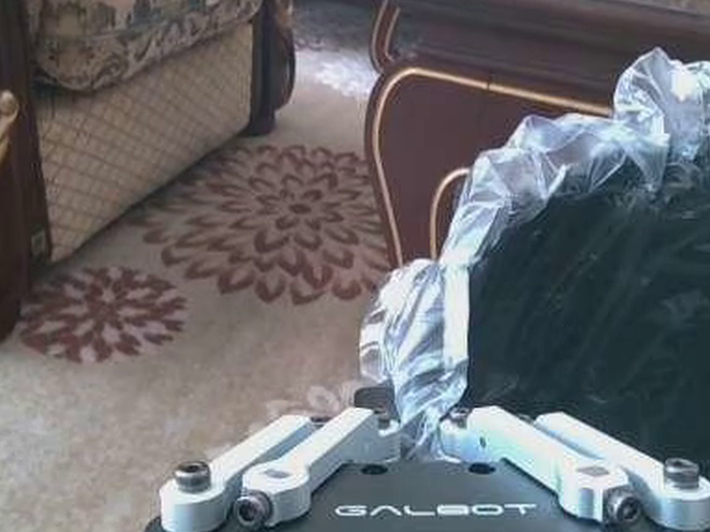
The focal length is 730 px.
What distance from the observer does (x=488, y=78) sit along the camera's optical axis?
709 mm

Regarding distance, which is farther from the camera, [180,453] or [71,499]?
[180,453]

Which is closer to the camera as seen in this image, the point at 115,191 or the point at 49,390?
the point at 49,390

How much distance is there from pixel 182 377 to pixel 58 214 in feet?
0.919

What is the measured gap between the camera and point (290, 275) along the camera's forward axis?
3.706ft

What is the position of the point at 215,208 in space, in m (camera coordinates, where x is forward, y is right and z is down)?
(1.281, -0.243, -0.101)

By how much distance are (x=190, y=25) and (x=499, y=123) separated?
55.4cm

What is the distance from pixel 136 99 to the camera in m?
1.072

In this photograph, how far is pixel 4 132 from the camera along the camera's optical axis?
2.649 ft

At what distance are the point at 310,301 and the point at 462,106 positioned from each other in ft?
1.449

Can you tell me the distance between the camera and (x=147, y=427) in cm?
83.4

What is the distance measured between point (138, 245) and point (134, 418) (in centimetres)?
38.2

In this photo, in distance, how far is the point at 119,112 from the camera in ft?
3.411

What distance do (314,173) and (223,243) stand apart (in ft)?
1.089

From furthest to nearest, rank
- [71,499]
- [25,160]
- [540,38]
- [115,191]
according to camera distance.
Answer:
[115,191] > [25,160] > [71,499] > [540,38]

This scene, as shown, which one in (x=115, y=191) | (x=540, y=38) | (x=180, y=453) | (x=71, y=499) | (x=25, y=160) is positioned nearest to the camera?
(x=540, y=38)

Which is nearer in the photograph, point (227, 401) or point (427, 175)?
point (427, 175)

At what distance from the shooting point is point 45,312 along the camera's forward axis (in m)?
0.988

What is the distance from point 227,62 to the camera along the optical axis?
4.313 feet

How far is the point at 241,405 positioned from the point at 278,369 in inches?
3.07

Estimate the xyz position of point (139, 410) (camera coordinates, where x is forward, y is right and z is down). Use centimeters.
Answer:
(85.6, -24.8, 16.6)

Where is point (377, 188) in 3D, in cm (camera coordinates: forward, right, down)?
(81.1, 2.5, -8.7)

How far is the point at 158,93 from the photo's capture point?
1123 mm
